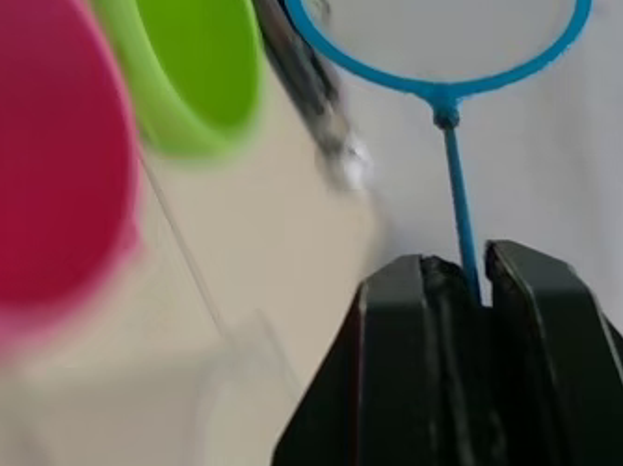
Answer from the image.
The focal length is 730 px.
Operator: The surface at 105,80 to the surface at 80,223, how far?
A) 4.6 cm
B) 7.4 cm
Robot: A
Operator: Is the surface at 105,80 more than 57 cm from where the picture was taken?
A) No
B) Yes
Robot: A
Operator: So is the surface at 144,95 further from the camera than 20 cm, would you say?
A) Yes
B) No
Robot: A
Operator: The surface at 395,333: more than 10 cm from the lens or not?
A) Yes
B) No
Robot: B
Operator: What's the distance from my viewpoint to the surface at 66,69?
A) 46.6 cm
B) 23.8 cm
C) 91.3 cm
Robot: B
